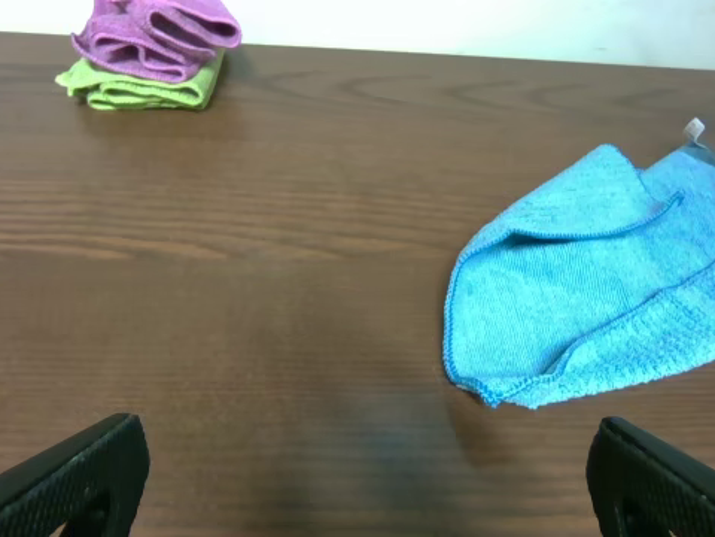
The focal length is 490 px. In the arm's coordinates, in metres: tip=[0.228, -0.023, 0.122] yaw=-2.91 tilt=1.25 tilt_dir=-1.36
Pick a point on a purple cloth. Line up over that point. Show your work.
Purple cloth: pixel (192, 24)
Where the gripper would land: below the picture
Error right in the picture ≈ -0.144 m
Error up in the picture ≈ 0.392 m
Picture right, in the arm's axes = (cos(yaw), sin(yaw)) = (cos(-2.91), sin(-2.91)) = (-0.973, -0.230)
Picture up, in the arm's axes = (-sin(yaw), cos(yaw)) = (0.230, -0.973)
Move = error right × picture right + error up × picture up = -0.144 × (-0.973, -0.230) + 0.392 × (0.230, -0.973) = (0.230, -0.348) m
New position = tip + move = (0.228, -0.023) + (0.230, -0.348) = (0.458, -0.371) m
Distance to move = √(0.230² + (-0.348)²) = 0.417 m
Lined up before moving (within 0.02 m)? 0.417 ≥ 0.02, so no
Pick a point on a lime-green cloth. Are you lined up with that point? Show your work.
Lime-green cloth: pixel (113, 91)
Where the gripper would land: below the picture
Error right in the picture ≈ -0.211 m
Error up in the picture ≈ 0.359 m
Picture right, in the arm's axes = (cos(yaw), sin(yaw)) = (cos(-2.91), sin(-2.91)) = (-0.973, -0.230)
Picture up, in the arm's axes = (-sin(yaw), cos(yaw)) = (0.230, -0.973)
Move = error right × picture right + error up × picture up = -0.211 × (-0.973, -0.230) + 0.359 × (0.230, -0.973) = (0.288, -0.301) m
New position = tip + move = (0.228, -0.023) + (0.288, -0.301) = (0.516, -0.324) m
Distance to move = √(0.288² + (-0.301)²) = 0.417 m
Lined up (within 0.02 m)? 0.417 ≥ 0.02, so no
